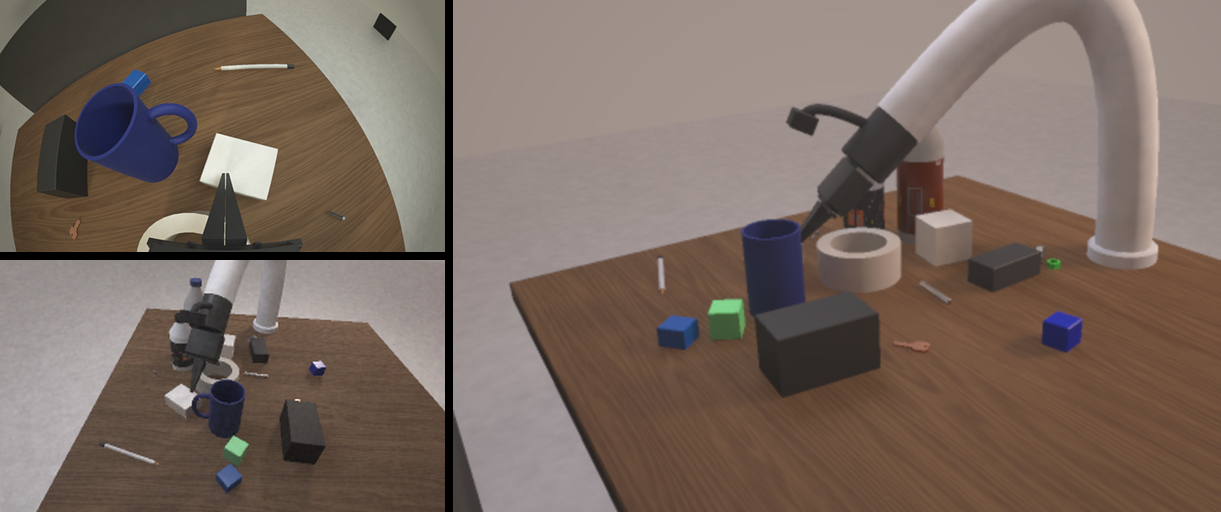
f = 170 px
Is the bolt at (336,215) nearer than 9 cm to the camera or not? Reply YES or NO.

NO.

How far are the spot at (390,68) and the mug at (140,139) from each other in cm? A rough figure will do. Use a full sentence.

The spot at (390,68) and the mug at (140,139) are 242 cm apart.

the pen at (255,66) vs the mug at (140,139), which is further away
Use a full sentence.

As for the pen at (255,66) and the mug at (140,139), the farther away is the pen.

what is distance of the block at (241,166) to the camera
Use cm. A rough figure will do. Use a full sentence.

The camera's distance to the block at (241,166) comes out to 16 cm.

